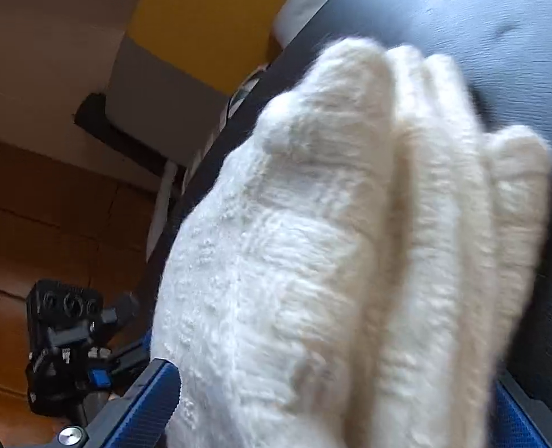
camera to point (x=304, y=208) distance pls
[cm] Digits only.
10.5
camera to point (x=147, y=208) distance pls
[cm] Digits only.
168.0
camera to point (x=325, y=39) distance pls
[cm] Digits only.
31.8
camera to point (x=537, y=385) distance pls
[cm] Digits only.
7.8
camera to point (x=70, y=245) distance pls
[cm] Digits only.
135.8
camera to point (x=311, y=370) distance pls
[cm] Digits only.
8.4
